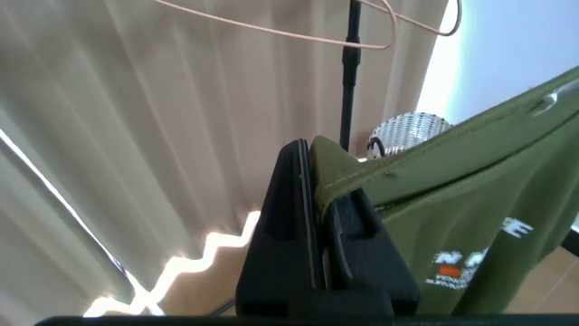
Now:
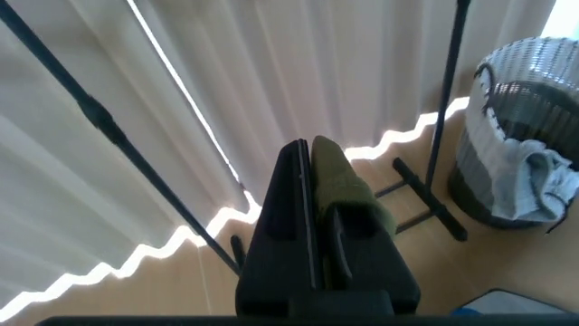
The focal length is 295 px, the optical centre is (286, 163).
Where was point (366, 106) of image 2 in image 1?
[269, 172]
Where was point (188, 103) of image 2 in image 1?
[35, 177]
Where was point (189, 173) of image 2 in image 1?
[41, 264]
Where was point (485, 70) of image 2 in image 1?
[375, 144]
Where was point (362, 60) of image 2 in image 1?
[260, 126]
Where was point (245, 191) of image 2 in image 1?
[128, 275]
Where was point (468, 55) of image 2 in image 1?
[359, 125]
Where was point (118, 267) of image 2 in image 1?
out of view
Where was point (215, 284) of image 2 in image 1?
out of view
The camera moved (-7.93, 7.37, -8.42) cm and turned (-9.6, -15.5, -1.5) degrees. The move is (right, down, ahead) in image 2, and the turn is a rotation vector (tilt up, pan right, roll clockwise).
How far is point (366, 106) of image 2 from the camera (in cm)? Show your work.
Same point in image 1: (269, 172)
Lens distortion: small
Without the rotation = (269, 172) rotated by (9.6, 15.5, 1.5) degrees = (351, 122)
Parallax in y = 122 − 106 = 16 px
Pixels from centre = 122 − 163 = -41 px
Depth = (focal length × move down − pixels from centre × move ahead) ÷ parallax = (295 × 7.37 − (-41) × (-8.42)) ÷ 16 = (2174.15 − 345.22) ÷ 16 = 1828.93 ÷ 16 = 114.3 cm
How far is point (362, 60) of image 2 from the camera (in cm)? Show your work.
Same point in image 1: (260, 126)
Lens distortion: small
Without the rotation = (260, 126) rotated by (9.6, 15.5, 1.5) degrees = (343, 73)
Parallax in x = 343 − 362 = -19 px
Pixels from centre = 343 − 286 = 57 px
Depth = (focal length × move right − pixels from centre × move ahead) ÷ parallax = (295 × (-7.93) − 57 × (-8.42)) ÷ (-19) = (-2339.35 − (-479.94)) ÷ (-19) = -1859.41 ÷ (-19) = 97.9 cm
